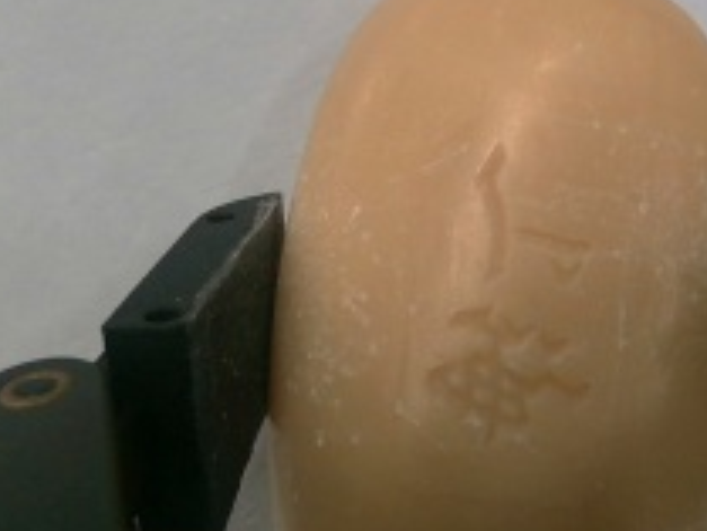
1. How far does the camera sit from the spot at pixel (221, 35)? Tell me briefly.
Maybe 12.1 cm.
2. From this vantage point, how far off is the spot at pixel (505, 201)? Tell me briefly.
Approximately 7.7 cm.
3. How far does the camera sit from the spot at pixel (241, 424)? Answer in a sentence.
It's about 8.8 cm away.
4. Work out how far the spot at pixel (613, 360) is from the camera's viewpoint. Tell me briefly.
Estimated at 7.5 cm.
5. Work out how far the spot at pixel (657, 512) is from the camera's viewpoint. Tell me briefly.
About 7.6 cm from the camera.
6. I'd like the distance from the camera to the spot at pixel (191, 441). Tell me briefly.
7.7 cm from the camera.
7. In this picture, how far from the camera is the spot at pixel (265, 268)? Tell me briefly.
9.4 cm or so.
